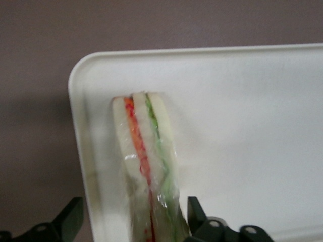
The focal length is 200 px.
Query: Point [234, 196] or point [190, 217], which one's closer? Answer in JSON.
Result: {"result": "point [190, 217]"}
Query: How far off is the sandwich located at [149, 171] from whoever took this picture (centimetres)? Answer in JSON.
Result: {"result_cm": 14.8}
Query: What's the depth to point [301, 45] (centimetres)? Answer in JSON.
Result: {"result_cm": 22.3}
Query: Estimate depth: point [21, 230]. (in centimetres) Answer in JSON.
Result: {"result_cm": 22.5}
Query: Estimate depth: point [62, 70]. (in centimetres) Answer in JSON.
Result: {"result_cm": 19.6}
